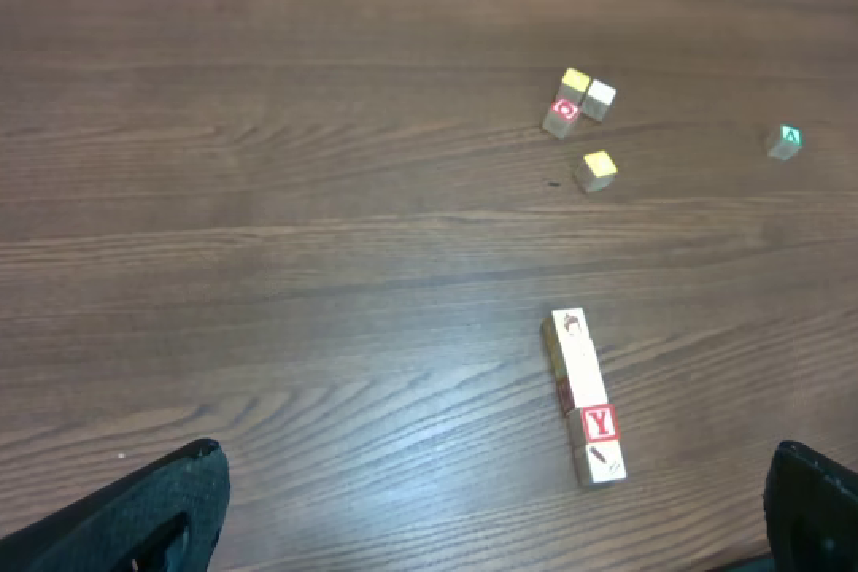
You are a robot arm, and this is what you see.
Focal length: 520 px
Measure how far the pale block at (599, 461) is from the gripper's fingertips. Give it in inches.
13.9
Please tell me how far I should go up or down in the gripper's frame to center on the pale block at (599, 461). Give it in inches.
down: 9.4
